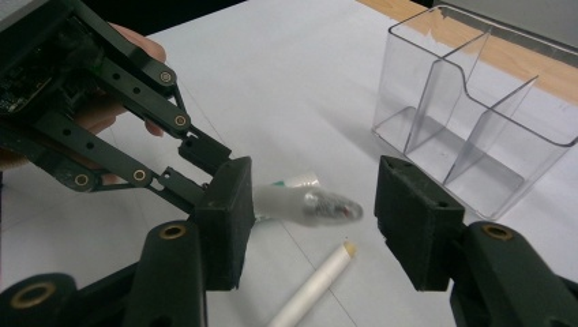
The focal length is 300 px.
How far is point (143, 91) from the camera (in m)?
0.14
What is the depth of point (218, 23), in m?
0.44
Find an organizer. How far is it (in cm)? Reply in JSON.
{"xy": [476, 111], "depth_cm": 17.9}
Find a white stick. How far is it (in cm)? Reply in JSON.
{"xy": [322, 278], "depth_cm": 19.2}
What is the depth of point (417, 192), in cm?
7.7
